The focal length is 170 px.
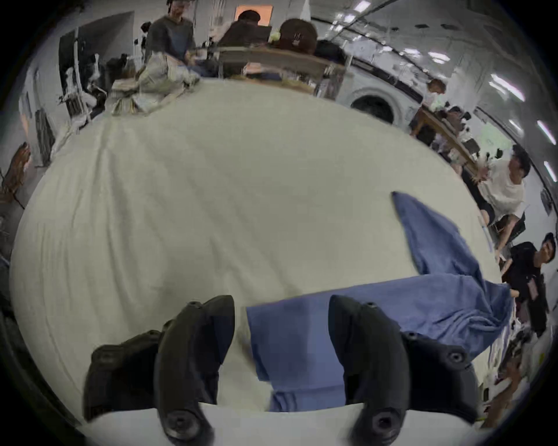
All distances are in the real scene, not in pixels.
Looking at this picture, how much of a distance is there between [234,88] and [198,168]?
44.8cm

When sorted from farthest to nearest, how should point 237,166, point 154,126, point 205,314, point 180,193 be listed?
point 154,126
point 237,166
point 180,193
point 205,314

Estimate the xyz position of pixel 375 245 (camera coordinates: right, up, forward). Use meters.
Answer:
(0.120, -0.028, 0.185)

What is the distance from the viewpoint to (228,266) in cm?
14.4

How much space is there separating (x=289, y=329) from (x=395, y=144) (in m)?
0.595

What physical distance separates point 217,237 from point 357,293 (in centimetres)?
15.1

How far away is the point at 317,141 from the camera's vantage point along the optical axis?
291 mm

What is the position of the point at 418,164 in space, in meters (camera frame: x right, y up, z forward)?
(0.447, 0.191, 0.388)

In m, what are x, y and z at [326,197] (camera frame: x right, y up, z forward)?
(0.062, 0.034, 0.210)

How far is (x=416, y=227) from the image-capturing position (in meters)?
0.211

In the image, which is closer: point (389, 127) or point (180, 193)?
point (180, 193)

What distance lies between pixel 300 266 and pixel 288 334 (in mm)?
66

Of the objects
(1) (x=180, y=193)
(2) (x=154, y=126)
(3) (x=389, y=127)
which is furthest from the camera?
(3) (x=389, y=127)

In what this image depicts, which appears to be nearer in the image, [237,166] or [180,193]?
[180,193]

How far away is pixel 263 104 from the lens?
36.3cm

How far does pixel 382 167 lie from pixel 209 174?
33.3 cm

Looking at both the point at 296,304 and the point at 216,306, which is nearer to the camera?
the point at 216,306

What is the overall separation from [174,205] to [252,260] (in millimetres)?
110

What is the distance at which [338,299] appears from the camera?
3.88 inches

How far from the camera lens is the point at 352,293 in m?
0.147

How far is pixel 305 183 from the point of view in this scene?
0.217 meters

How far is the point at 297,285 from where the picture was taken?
14.6cm

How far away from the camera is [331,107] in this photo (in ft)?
1.545
